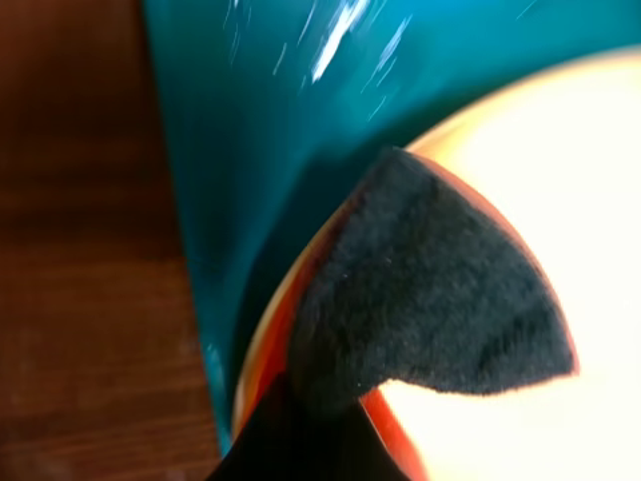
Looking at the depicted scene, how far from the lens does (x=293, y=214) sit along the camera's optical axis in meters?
0.108

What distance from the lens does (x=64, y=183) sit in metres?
0.100

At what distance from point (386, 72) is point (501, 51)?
0.091 ft

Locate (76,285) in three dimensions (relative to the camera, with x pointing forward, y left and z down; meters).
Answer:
(0.109, 0.062, 0.011)

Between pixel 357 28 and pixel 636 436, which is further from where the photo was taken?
pixel 636 436

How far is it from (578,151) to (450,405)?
0.275 feet

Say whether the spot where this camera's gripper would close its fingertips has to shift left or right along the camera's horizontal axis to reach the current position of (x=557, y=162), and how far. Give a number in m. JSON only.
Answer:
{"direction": "right", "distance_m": 0.065}

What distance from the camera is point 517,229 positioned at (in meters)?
0.118

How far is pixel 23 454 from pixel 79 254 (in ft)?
0.223

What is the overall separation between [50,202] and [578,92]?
0.428 feet

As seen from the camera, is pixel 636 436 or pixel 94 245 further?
pixel 636 436

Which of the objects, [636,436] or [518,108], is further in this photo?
[636,436]

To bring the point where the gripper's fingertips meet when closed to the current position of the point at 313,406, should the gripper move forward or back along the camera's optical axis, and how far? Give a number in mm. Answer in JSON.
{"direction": "back", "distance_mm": 21}

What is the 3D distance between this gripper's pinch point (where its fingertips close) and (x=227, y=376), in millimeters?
40

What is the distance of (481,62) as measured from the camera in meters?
0.101

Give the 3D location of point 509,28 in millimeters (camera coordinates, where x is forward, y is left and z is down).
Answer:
(100, -43, -49)

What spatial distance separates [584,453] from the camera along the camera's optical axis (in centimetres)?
15.8

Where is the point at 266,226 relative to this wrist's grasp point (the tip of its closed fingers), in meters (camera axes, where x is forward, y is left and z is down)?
(0.013, 0.010, -0.037)

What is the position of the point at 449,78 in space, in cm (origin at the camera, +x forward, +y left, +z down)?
(10.1, -3.0, -3.8)

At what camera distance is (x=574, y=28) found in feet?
0.337

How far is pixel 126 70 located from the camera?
94 mm

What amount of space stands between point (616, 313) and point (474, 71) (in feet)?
0.292

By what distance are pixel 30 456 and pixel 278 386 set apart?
9.5 cm

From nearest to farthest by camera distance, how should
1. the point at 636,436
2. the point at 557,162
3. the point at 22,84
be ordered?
the point at 22,84, the point at 557,162, the point at 636,436

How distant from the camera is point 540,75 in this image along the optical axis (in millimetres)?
104

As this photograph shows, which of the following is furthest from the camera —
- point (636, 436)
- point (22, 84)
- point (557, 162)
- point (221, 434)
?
point (636, 436)

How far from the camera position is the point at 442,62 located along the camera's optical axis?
10.0cm
